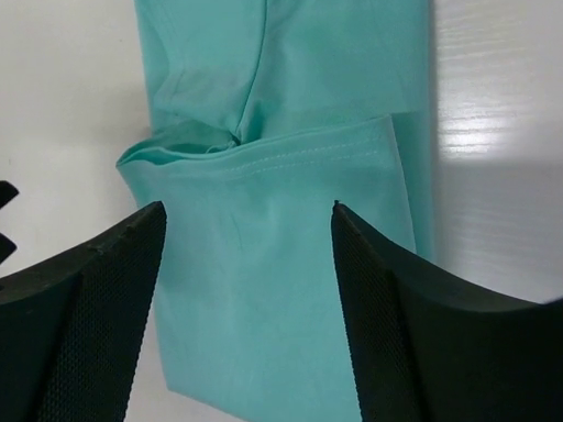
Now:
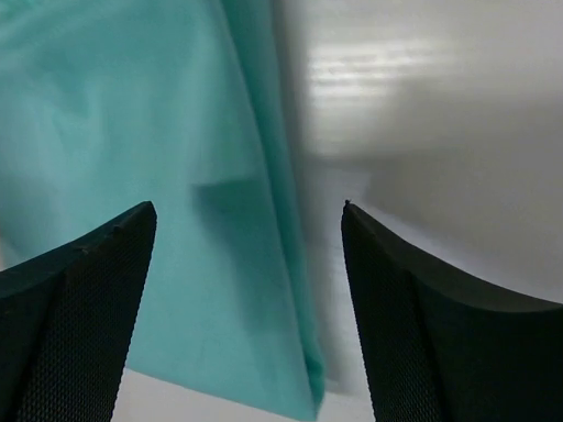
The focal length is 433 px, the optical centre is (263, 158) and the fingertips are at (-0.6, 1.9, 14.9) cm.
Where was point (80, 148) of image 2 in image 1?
[254, 244]
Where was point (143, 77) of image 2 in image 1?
[323, 203]
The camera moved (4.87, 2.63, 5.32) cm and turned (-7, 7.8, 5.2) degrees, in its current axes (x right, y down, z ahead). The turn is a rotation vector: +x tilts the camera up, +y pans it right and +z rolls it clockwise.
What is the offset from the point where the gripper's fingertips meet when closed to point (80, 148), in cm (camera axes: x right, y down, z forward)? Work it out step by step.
Match in image 1: (254, 244)
Lens distortion: small
With the camera's turn undone = (254, 244) rotated by (7, -7.8, -5.2) degrees = (201, 194)
Disparity in x = 201 - 80 = 121 px
Pixels from centre = 201 - 263 = -62 px
Depth = (focal length * move right - pixels from centre * move ahead) / disparity = (433 * 4.87 - (-62) * 5.32) / 121 = (2108.71 - (-329.84)) / 121 = 2438.55 / 121 = 20.2 cm
Right of the camera = (x - centre x) * depth / focal length = (80 - 263) * 20.2 / 433 = -8.5 cm
Down from the camera = (y - centre y) * depth / focal length = (148 - 158) * 20.2 / 433 = -0.5 cm
From the fingertips = (right, down, depth) - fingertips = (-8.5, -0.5, 20.2) - (-0.6, 1.9, 14.9) = (-7.9, -2.4, 5.3) cm
Between the fingers? no
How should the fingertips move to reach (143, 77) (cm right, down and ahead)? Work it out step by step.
Match in image 1: (323, 203)
Lens distortion: small
With the camera's turn undone = (323, 203) rotated by (7, -7.8, -5.2) degrees = (265, 147)
Disparity in x = 265 - 143 = 122 px
Pixels from centre = 265 - 263 = 2 px
Depth = (focal length * move right - pixels from centre * move ahead) / disparity = (433 * 4.87 - 2 * 5.32) / 122 = (2108.71 - 10.64) / 122 = 2098.07 / 122 = 17.2 cm
Right of the camera = (x - centre x) * depth / focal length = (143 - 263) * 17.2 / 433 = -4.8 cm
Down from the camera = (y - centre y) * depth / focal length = (77 - 158) * 17.2 / 433 = -3.2 cm
From the fingertips = (right, down, depth) - fingertips = (-4.8, -3.2, 17.2) - (-0.6, 1.9, 14.9) = (-4.2, -5.1, 2.3) cm
Between the fingers? no
